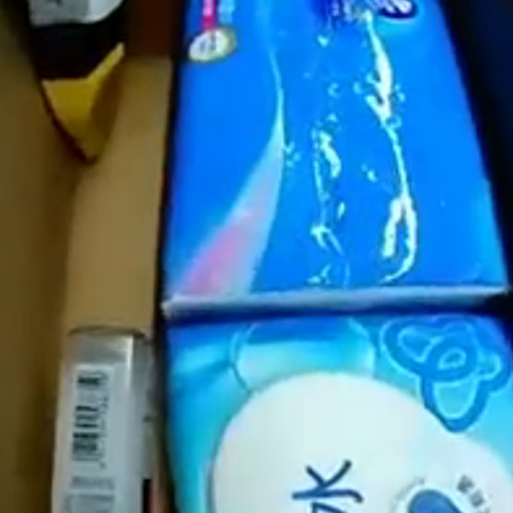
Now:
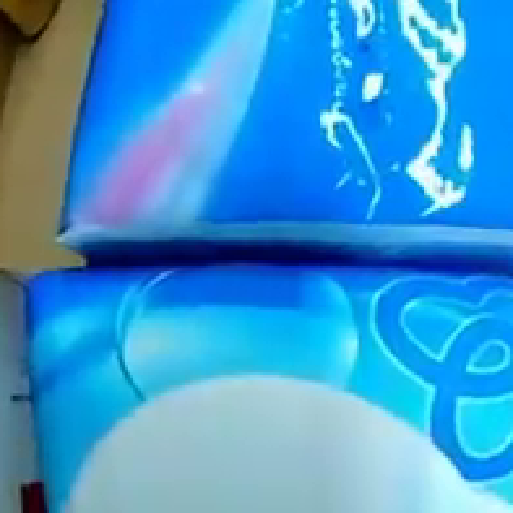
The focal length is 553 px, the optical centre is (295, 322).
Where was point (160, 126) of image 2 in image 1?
[221, 237]
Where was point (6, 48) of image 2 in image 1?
[72, 168]
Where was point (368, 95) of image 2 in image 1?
[340, 215]
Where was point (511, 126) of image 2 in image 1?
[425, 225]
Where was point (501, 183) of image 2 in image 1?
[419, 260]
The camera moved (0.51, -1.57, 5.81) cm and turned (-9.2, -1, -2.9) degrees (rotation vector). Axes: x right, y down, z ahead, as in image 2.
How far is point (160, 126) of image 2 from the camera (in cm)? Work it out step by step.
Same point in image 1: (221, 237)
Lens distortion: too large to triangulate
Depth by eye ≈ 7.6 cm
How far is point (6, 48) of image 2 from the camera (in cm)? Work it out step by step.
Same point in image 1: (72, 168)
Lens distortion: too large to triangulate
Depth by eye ≈ 13.4 cm
